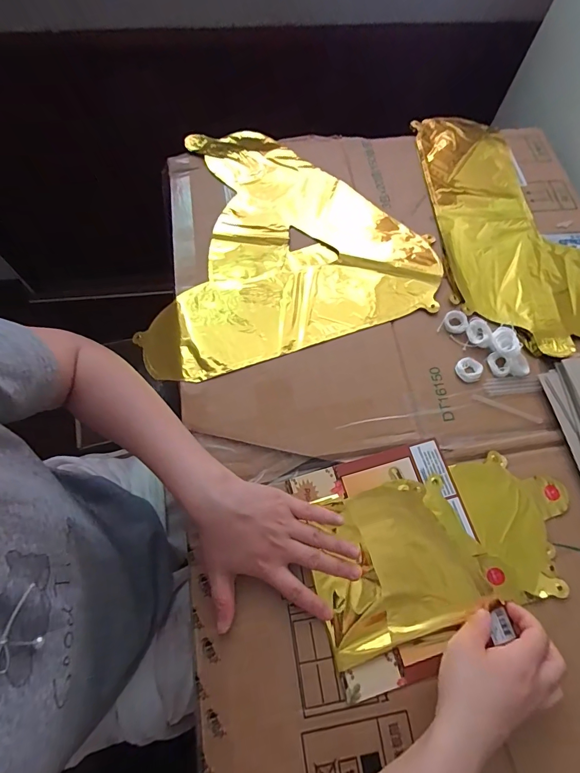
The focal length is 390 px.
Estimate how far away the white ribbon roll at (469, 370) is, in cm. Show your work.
Endpoints: (454, 370), (483, 370)
Actual size ≈ 3.3 cm
Size in the image = 483 - 454 = 29 px
Depth = focal length · actual size / size in the image = 390 · 3.3 / 29 = 44.4 cm
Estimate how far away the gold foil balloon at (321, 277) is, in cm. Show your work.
Endpoints: (163, 310), (438, 310)
Actual size ≈ 35.2 cm
Size in the image = 438 - 163 = 275 px
Depth = focal length · actual size / size in the image = 390 · 35.2 / 275 = 49.9 cm
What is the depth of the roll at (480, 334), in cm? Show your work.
Endpoints: (478, 317), (478, 347)
Actual size ≈ 3.5 cm
Size in the image = 347 - 317 = 30 px
Depth = focal length · actual size / size in the image = 390 · 3.5 / 30 = 45.5 cm
